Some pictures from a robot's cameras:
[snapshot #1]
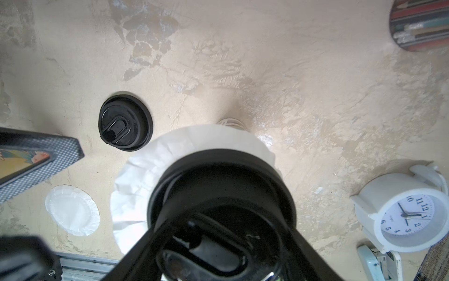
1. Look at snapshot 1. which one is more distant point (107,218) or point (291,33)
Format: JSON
{"value": "point (107,218)"}
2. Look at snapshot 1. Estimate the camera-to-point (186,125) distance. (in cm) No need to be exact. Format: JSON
{"value_cm": 26}
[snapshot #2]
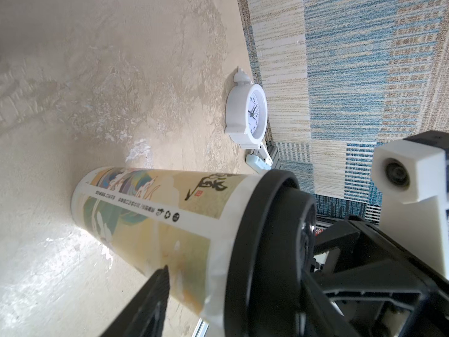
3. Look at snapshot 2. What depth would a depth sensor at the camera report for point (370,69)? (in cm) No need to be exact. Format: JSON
{"value_cm": 38}
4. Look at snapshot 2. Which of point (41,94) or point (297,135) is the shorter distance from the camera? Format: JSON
{"value": "point (41,94)"}
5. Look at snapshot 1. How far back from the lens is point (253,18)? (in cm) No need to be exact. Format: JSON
{"value_cm": 22}
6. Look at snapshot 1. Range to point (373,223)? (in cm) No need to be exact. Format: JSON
{"value_cm": 24}
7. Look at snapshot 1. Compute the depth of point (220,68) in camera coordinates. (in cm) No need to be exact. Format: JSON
{"value_cm": 24}
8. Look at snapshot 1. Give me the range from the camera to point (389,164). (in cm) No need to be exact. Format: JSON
{"value_cm": 25}
